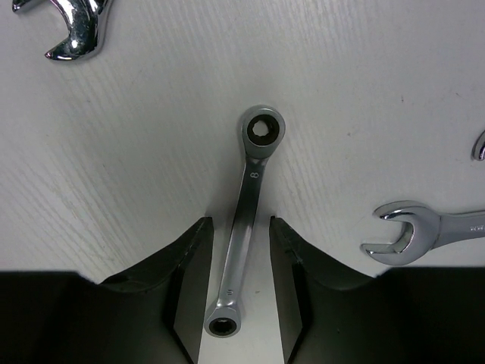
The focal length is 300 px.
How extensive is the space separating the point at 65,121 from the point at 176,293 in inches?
3.63

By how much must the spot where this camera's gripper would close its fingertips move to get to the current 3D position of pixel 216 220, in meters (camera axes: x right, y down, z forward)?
(-0.012, -0.001, 0.001)

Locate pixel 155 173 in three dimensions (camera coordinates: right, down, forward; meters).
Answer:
(-0.039, -0.003, 0.137)

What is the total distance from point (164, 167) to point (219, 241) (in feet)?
0.160

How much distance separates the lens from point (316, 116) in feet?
0.423

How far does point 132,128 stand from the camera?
5.00 inches

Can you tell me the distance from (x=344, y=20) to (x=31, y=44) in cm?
11.8

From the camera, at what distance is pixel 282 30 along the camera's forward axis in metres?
0.113

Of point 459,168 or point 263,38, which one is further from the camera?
point 459,168

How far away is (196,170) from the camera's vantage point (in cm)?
13.7

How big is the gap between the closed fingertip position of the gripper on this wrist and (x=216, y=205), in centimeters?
1.5

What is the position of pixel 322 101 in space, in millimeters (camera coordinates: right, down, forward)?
(35, -34, 126)

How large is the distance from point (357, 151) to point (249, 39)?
0.069 meters

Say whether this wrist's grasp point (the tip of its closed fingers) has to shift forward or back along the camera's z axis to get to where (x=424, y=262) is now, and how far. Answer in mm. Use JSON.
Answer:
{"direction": "forward", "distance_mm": 22}

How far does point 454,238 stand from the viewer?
0.531 ft

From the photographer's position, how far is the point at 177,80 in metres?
0.119

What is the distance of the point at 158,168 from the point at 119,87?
37 mm

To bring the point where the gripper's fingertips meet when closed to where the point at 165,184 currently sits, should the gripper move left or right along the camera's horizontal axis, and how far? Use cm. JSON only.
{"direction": "left", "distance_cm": 3.5}

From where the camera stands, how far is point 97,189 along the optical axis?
139 millimetres

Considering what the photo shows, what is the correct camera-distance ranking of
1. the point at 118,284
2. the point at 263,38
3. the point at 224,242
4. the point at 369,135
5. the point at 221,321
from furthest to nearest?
1. the point at 221,321
2. the point at 224,242
3. the point at 369,135
4. the point at 263,38
5. the point at 118,284

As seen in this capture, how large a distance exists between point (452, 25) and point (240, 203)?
0.371 ft

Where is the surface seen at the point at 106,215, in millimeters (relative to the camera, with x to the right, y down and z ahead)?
(-65, 17, 145)

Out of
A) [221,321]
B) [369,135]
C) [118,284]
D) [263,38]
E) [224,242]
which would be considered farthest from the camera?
[221,321]

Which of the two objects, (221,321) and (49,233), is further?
(221,321)

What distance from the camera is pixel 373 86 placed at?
4.90 inches

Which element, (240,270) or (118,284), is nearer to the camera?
(118,284)

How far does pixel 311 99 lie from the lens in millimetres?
125
